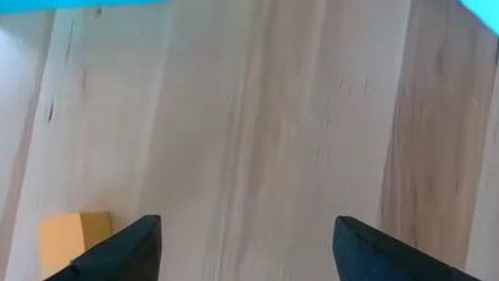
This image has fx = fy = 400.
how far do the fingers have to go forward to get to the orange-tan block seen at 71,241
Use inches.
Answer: 3.7 in from the fingertips.
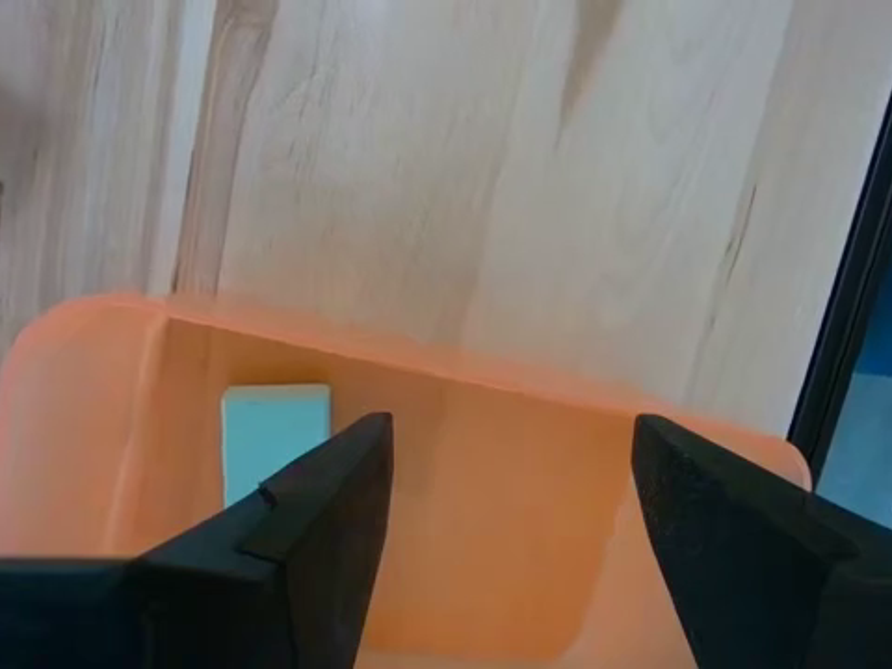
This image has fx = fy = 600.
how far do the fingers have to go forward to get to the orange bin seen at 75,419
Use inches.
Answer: 2.3 in from the fingertips.
